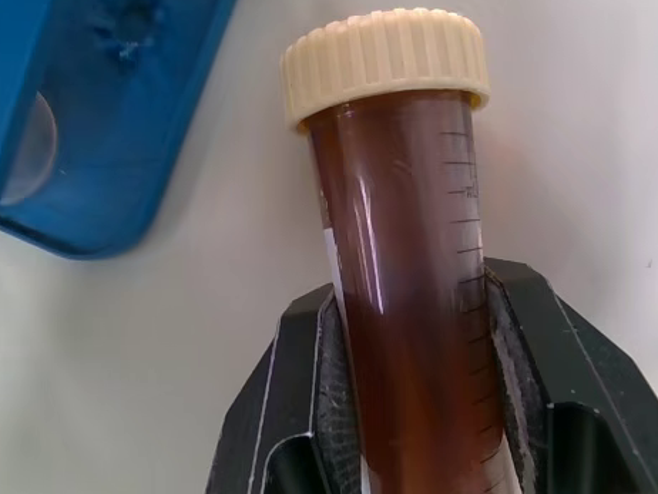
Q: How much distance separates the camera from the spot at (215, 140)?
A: 11.2 cm
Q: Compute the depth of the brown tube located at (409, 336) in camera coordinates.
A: 8.3 cm
